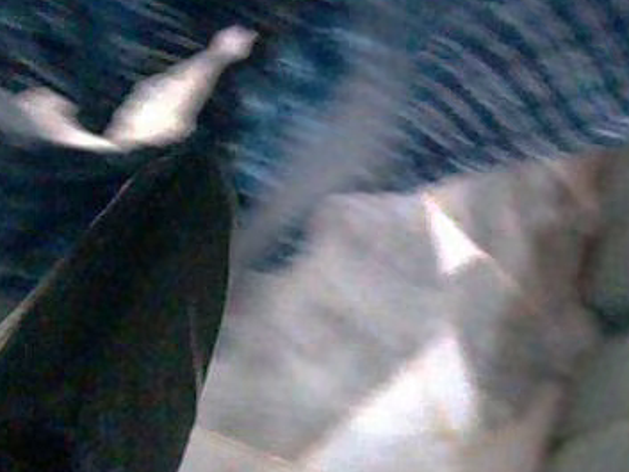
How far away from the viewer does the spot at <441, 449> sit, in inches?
37.7 inches.
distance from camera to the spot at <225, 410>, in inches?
Roughly 33.2 inches.
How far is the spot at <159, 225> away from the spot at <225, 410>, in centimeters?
Looks like 79.1 centimeters.
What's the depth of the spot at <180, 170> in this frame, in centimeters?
Roughly 9.0 centimeters.
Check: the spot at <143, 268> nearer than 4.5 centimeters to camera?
Nope.
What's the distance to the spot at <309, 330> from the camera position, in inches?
The depth is 36.7 inches.
